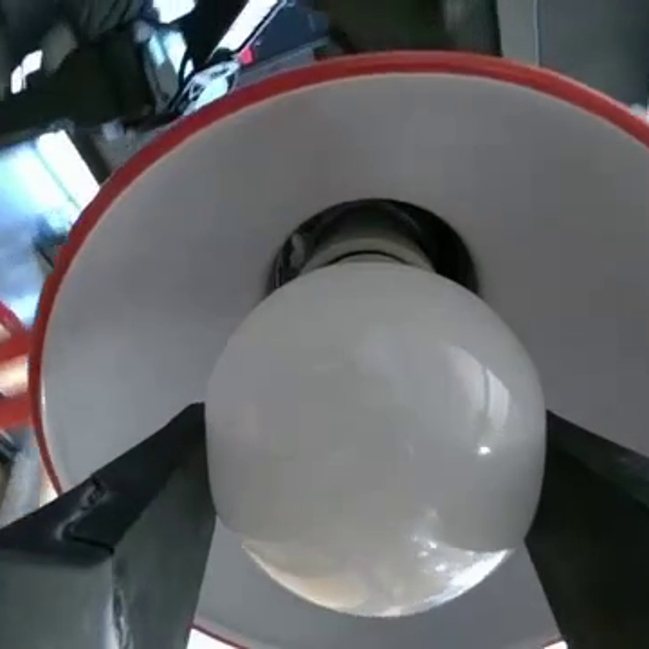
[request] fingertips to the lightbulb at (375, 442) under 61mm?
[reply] Yes.
